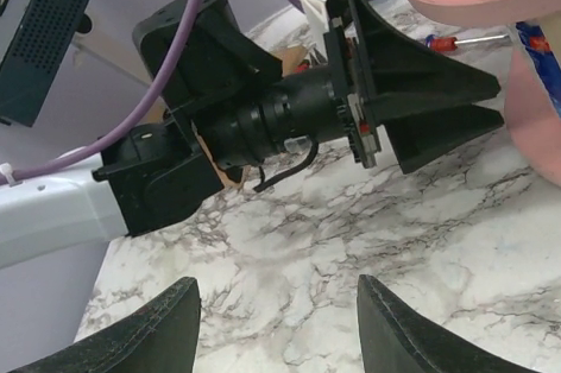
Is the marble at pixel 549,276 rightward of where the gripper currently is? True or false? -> True
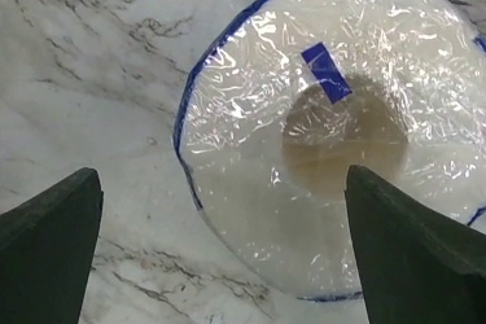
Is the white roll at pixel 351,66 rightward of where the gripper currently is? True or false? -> True
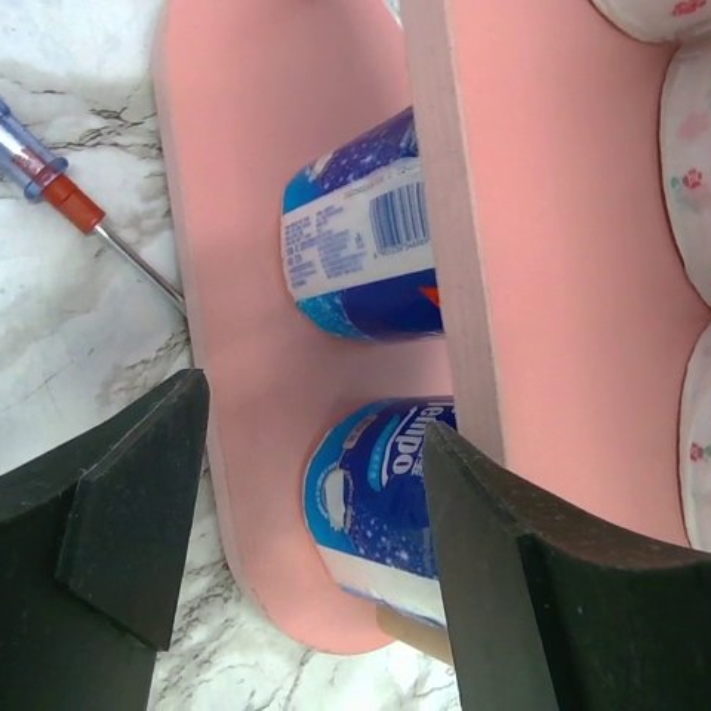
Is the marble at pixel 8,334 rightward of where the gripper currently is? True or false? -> False
